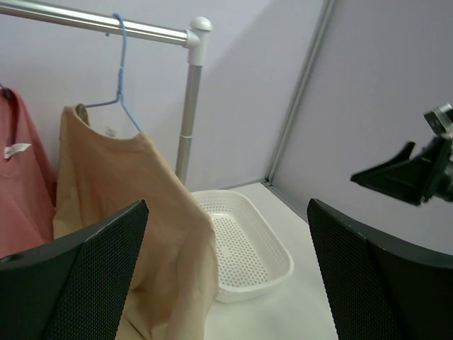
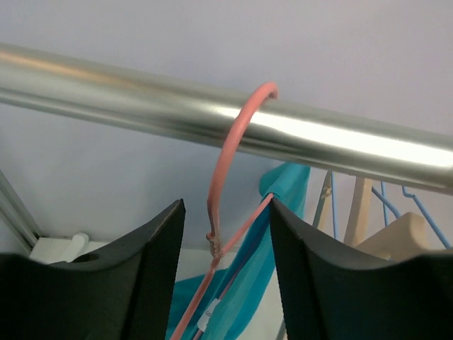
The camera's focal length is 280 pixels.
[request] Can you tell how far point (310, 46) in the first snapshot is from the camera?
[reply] roughly 0.94 m
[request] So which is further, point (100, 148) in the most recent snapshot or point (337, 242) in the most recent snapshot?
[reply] point (100, 148) in the most recent snapshot
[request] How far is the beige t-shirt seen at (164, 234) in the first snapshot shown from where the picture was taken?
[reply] roughly 0.38 m
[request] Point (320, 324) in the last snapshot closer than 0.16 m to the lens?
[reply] yep
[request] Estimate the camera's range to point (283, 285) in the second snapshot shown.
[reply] roughly 0.11 m
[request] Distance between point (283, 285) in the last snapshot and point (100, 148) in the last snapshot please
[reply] roughly 0.40 m
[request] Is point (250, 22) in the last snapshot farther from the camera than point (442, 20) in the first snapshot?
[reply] nope
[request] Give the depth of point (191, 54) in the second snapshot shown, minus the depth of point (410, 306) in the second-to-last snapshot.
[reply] 0.26 m
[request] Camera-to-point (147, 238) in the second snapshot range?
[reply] roughly 0.09 m
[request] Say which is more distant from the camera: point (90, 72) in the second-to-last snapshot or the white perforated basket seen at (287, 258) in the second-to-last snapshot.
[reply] the white perforated basket seen at (287, 258) in the second-to-last snapshot
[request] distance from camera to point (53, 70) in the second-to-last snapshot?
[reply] roughly 0.54 m
